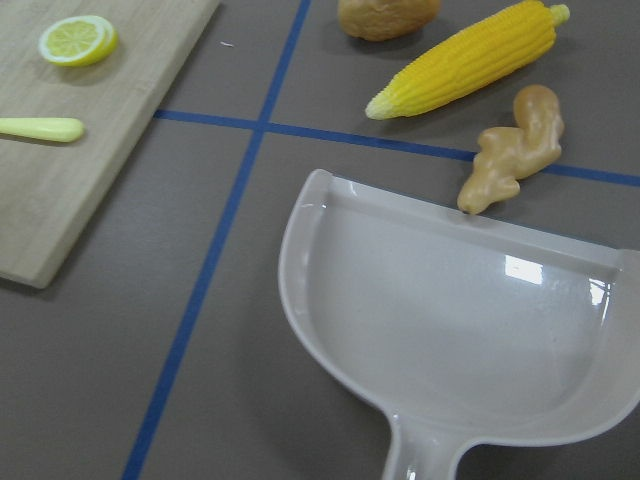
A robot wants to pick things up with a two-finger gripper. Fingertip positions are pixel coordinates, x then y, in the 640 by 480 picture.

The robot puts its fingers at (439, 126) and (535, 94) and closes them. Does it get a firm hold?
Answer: No

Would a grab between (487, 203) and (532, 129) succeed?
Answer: No

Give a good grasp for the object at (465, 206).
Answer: [[465, 139], [549, 187]]

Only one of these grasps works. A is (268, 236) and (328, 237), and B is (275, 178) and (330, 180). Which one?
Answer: A

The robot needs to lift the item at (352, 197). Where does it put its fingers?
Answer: [[266, 276], [312, 278]]

